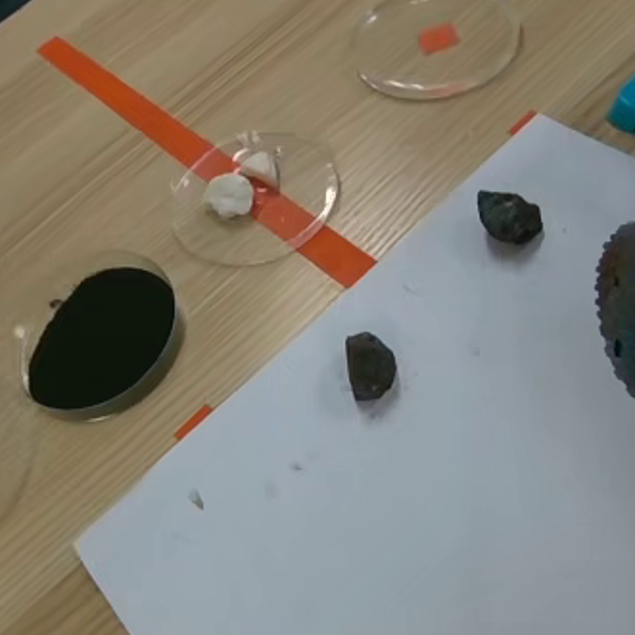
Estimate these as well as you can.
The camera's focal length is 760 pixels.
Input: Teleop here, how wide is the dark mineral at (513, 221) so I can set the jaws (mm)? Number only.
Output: 26
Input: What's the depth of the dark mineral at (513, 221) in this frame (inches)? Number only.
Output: 12.6
